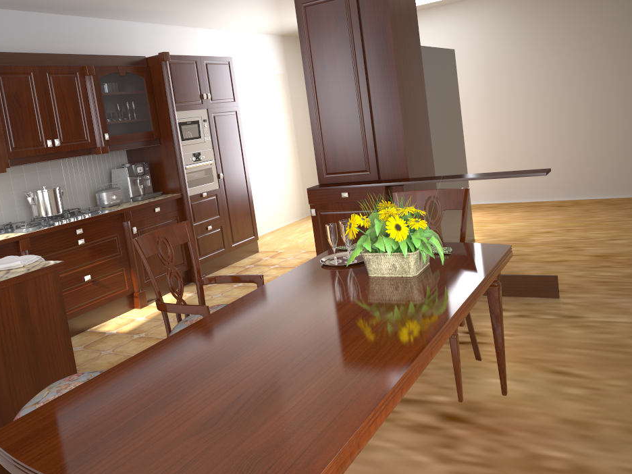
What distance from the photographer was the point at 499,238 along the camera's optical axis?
5520 mm

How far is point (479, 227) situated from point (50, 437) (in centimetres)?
538

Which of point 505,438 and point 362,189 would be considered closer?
point 505,438

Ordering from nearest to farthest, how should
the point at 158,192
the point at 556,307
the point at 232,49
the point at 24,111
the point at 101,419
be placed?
the point at 101,419 → the point at 556,307 → the point at 24,111 → the point at 158,192 → the point at 232,49

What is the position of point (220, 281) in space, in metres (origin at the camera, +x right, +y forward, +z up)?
(-0.42, 2.62, -0.19)

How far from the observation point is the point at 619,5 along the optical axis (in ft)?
20.3

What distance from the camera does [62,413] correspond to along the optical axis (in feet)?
4.31

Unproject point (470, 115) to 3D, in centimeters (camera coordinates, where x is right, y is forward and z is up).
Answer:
(188, 721, 148)

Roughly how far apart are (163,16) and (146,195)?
177 cm

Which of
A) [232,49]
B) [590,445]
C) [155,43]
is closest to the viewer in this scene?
[590,445]

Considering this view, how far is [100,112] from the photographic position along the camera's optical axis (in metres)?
4.61

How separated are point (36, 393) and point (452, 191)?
2001 millimetres

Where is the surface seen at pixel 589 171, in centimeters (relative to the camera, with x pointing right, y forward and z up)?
(307, 673, 74)

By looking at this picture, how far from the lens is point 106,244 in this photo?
4.53 m

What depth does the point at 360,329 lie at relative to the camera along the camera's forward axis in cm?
157

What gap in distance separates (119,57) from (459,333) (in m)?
3.43

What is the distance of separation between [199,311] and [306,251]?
150 inches

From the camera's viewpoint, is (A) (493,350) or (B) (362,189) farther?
(B) (362,189)

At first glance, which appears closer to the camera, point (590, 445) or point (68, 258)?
point (590, 445)

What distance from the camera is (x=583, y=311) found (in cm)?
355

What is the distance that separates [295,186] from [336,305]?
6252mm

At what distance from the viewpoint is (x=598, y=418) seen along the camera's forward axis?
244 centimetres

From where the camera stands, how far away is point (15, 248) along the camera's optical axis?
153 inches
